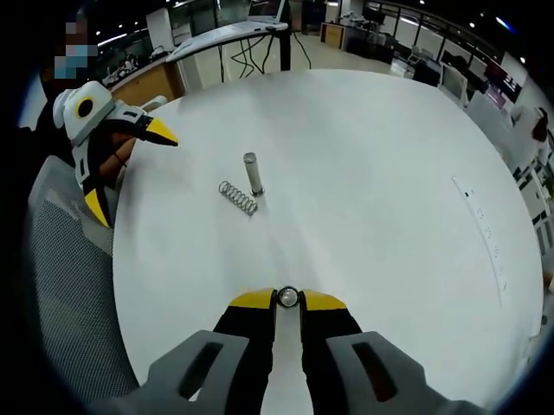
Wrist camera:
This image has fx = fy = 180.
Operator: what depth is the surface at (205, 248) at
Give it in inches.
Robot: It's roughly 7.0 inches from the lens.
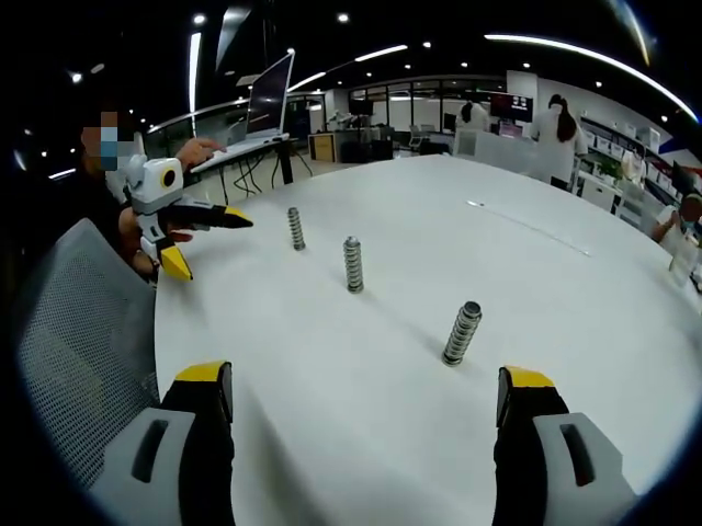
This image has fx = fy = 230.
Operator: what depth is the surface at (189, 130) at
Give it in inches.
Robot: It's roughly 157.9 inches from the lens.
